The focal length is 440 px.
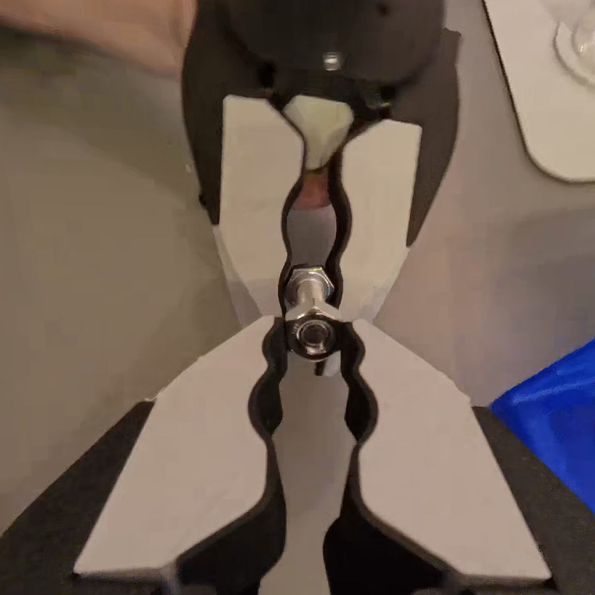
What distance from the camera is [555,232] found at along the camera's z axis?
0.972ft

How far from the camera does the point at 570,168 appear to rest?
1.032 feet

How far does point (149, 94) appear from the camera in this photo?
13.58 inches

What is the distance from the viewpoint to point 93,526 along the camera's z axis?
64 millimetres

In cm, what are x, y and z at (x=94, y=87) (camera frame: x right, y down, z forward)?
(-14.2, -14.3, 34.8)

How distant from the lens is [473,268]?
11.18 inches

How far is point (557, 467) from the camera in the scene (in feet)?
0.593

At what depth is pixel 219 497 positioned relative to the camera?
6.9 centimetres

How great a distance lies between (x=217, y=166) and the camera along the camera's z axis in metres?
0.154

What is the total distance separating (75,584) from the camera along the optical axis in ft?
0.184

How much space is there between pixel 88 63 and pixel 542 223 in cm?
34.0

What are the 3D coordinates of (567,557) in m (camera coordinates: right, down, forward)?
(0.040, 0.038, 0.058)

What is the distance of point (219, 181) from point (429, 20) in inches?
3.37

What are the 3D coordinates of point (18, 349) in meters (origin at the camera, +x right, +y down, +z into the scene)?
(-0.158, 0.033, 0.257)
